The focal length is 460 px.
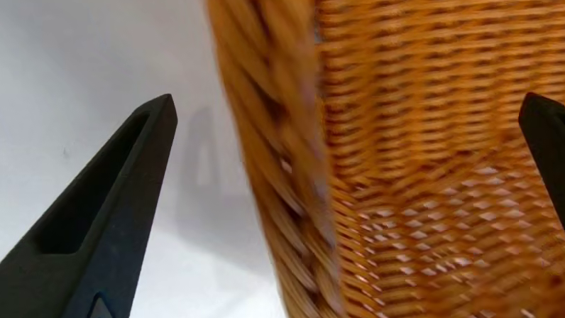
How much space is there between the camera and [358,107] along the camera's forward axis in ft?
0.598

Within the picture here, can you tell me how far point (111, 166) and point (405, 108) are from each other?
127mm

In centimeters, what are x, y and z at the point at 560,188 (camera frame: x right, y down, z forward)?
(6.4, 0.7, 10.0)

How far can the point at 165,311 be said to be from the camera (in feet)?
0.735

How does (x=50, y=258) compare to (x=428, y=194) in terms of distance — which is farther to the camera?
(x=428, y=194)

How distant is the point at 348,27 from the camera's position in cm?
16.3

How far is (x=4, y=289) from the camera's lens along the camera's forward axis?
72 mm

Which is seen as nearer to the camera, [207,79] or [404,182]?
[207,79]

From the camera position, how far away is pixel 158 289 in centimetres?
21.6

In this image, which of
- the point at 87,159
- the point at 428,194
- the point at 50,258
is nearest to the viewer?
the point at 50,258

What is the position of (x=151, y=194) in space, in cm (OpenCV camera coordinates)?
(-2.9, 0.8, 10.7)

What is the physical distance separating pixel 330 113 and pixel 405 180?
5.3 cm

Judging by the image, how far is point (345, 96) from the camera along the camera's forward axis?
0.178 metres

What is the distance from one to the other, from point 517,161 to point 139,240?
0.181 metres

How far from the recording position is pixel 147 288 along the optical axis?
0.213m

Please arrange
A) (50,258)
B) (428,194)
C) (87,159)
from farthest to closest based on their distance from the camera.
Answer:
(428,194)
(87,159)
(50,258)

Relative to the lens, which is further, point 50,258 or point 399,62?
point 399,62

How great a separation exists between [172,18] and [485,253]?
15.1 cm

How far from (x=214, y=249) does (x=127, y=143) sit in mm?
118

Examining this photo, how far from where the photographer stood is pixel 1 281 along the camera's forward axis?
73 mm

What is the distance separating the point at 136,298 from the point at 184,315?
27mm

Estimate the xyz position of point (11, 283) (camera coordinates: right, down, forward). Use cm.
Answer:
(-4.0, 1.8, 7.3)

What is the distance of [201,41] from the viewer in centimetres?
15.9
